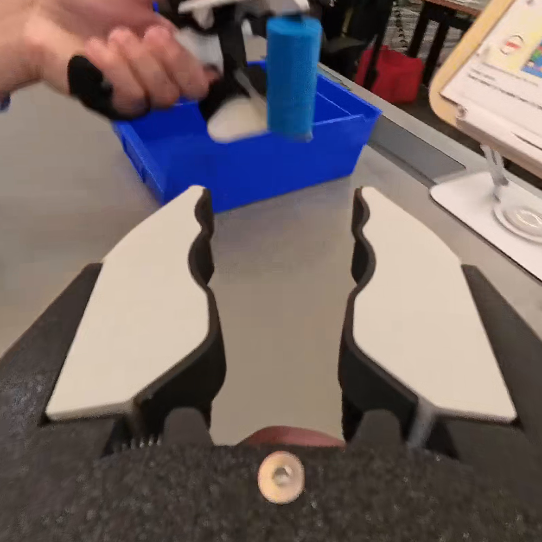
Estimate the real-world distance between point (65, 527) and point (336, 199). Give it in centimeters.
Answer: Approximately 47.1 centimeters.
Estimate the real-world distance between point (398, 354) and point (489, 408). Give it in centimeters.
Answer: Approximately 1.6 centimeters.
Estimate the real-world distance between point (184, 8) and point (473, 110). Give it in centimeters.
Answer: Approximately 35.7 centimeters.
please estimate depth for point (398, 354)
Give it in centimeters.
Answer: Approximately 7.2 centimeters.
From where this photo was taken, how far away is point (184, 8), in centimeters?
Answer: Approximately 19.1 centimeters.
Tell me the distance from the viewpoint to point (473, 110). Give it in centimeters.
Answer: Approximately 40.1 centimeters.
